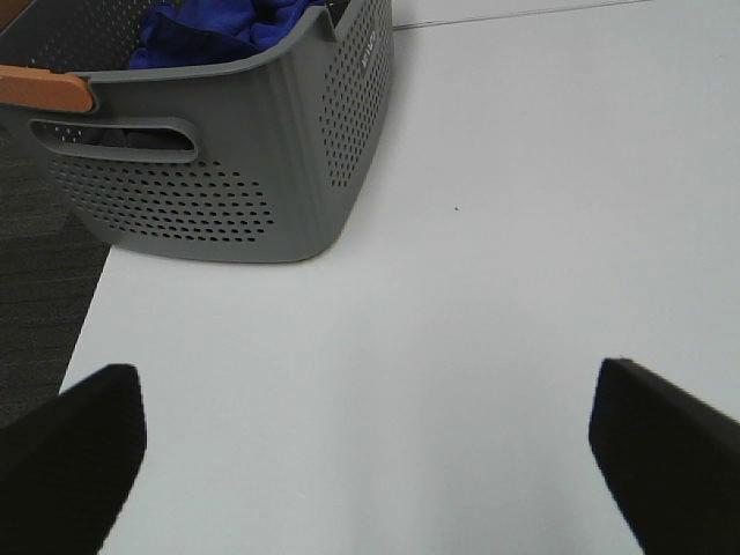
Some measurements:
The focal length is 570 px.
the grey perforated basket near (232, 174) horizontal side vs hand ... Left.
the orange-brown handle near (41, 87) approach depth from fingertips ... 25.4 centimetres.
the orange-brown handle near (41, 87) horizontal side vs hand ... Left.
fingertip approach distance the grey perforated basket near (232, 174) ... 28.1 centimetres.
